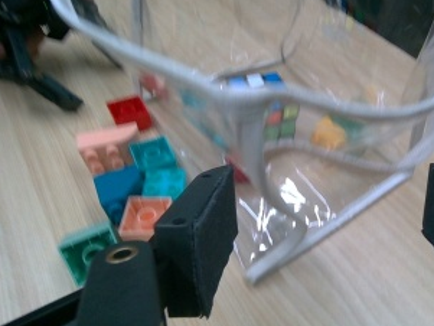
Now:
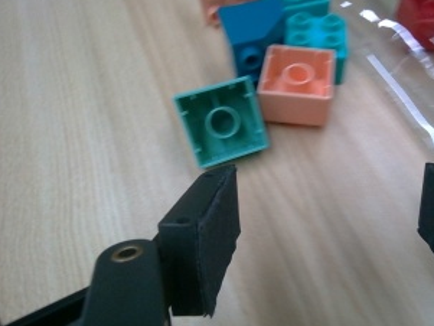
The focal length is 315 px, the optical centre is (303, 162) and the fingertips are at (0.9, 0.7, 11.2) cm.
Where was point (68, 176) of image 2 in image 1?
out of view
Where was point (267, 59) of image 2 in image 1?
[127, 208]
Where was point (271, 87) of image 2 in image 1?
[129, 227]
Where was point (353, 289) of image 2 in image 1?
out of view
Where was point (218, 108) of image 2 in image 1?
[91, 246]
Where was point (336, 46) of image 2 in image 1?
[174, 193]
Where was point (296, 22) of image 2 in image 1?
[151, 176]
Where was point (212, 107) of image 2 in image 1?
[87, 246]
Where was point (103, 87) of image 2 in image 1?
[4, 233]
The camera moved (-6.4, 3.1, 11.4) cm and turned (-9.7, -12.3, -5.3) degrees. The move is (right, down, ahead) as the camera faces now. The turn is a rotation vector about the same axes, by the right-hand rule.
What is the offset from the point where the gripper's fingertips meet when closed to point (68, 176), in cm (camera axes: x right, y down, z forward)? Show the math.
Same point in image 1: out of view, so can't triangulate
Depth by eye ≈ 14.0 cm
Right of the camera ≈ -10.6 cm
Down from the camera ≈ 0.6 cm
Offset = (right, down, depth) − fingertips = (-10.6, 0.6, 14.0) − (0.9, 0.7, 11.2) = (-11.5, -0.1, 2.8) cm
Between the fingers? no
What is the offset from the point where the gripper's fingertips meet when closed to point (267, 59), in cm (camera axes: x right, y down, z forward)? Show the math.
Same point in image 1: (127, 208)
Lens distortion: small
Without the rotation = (127, 208) rotated by (9.7, 12.3, 5.3) degrees = (207, 141)
Parallax in y = 141 − 59 = 82 px
Pixels from centre = 141 − 162 = -21 px
Depth = (focal length × move down − pixels from centre × move ahead) ÷ parallax = (315 × 3.1 − (-21) × 11.4) ÷ 82 = (976.5 − (-239.4)) ÷ 82 = 1215.9 ÷ 82 = 14.8 cm
Right of the camera = (x − centre x) × depth ÷ focal length = (267 − 303) × 14.8 ÷ 315 = -1.7 cm
Down from the camera = (y − centre y) × depth ÷ focal length = (59 − 162) × 14.8 ÷ 315 = -4.8 cm
Offset = (right, down, depth) − fingertips = (-1.7, -4.8, 14.8) − (0.9, 0.7, 11.2) = (-2.6, -5.5, 3.6) cm
Between the fingers? no
